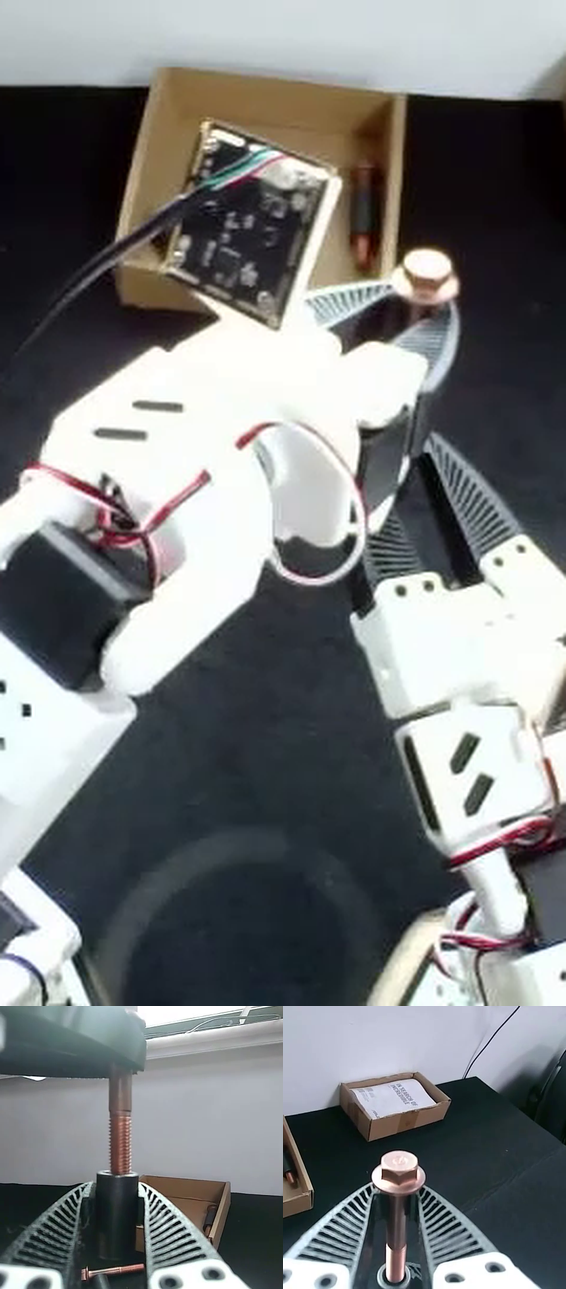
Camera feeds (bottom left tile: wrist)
Need the closer of the upright black sleeve at (116, 1213) and pixel (270, 1098) to the camera.
upright black sleeve at (116, 1213)
Is pixel (34, 1230) farther from the camera than the loose bolt at (112, 1271)?
no
Of pixel (265, 1255) and pixel (243, 1138), which one is farther from the camera?
pixel (243, 1138)
How distant is the upright black sleeve at (116, 1213) from the loose bolt at (112, 1271) in cm? Roughly is fine. Just the number.
25
